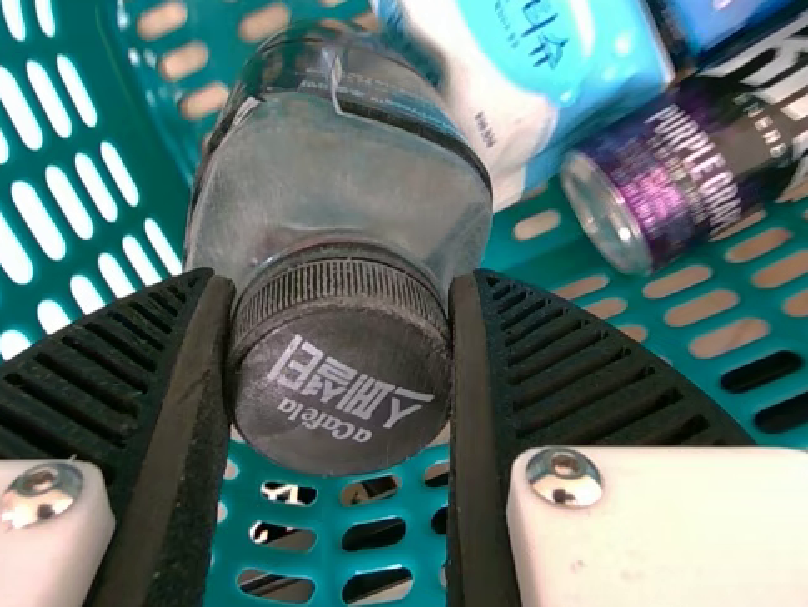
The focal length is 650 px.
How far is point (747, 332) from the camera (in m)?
0.211
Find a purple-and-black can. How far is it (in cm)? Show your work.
Position in the image: (797, 99)
Edges: (730, 55), (804, 177)
Span in the image = √((804 - 730)² + (177 - 55)²) = 143 px
True span ≈ 5.1 cm
Distance from the camera = focal length × true span / span in the image = 650 × 5.1 / 143 = 23.2 cm
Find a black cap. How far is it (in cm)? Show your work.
Position in the image: (339, 381)
Edges: (339, 245), (339, 474)
Span in the image = 474 - 245 = 229 px
True span ≈ 4.1 cm
Distance from the camera = focal length × true span / span in the image = 650 × 4.1 / 229 = 11.6 cm
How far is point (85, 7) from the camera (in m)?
0.247
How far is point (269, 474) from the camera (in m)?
0.230
